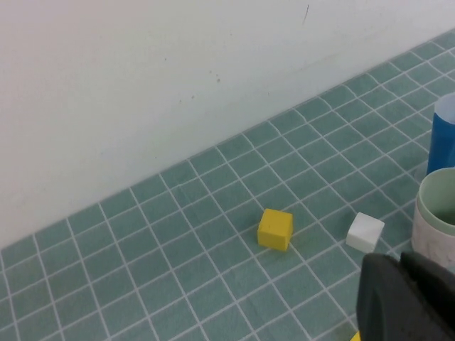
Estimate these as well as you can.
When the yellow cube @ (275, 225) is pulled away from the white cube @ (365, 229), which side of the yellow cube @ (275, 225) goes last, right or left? Right
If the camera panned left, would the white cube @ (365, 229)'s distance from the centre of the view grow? Yes
